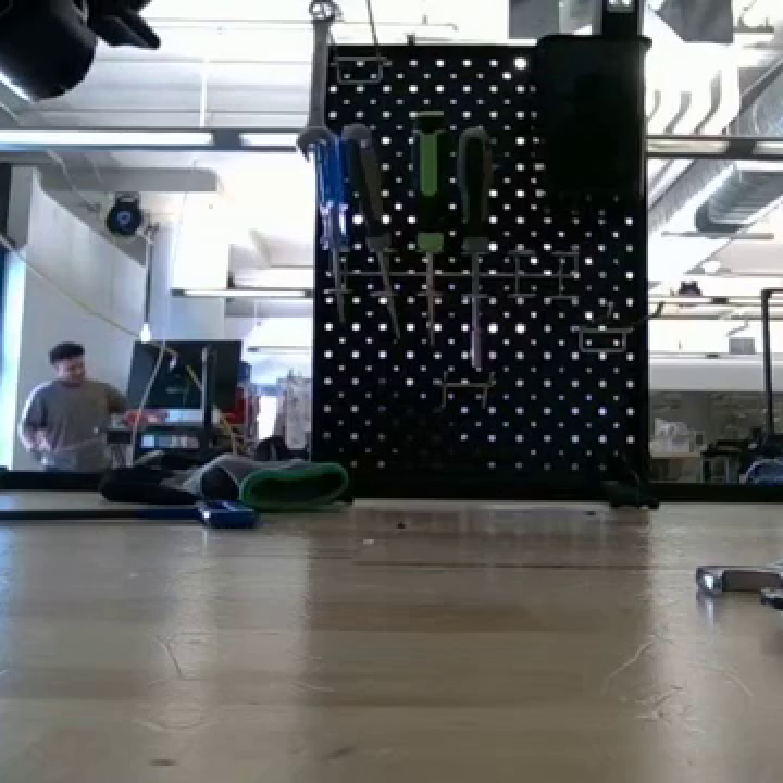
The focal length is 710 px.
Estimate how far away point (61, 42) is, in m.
0.365
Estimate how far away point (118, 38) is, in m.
0.378
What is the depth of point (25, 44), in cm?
35.0
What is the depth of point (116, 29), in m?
0.371
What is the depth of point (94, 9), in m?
0.359
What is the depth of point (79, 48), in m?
0.378
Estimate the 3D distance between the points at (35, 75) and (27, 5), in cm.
4.0
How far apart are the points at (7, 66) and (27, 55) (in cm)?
1.5
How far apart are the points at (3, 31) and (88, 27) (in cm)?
5.5
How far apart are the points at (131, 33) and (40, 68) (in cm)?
5.0
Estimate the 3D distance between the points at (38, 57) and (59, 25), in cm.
2.0
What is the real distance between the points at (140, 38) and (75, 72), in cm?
4.1
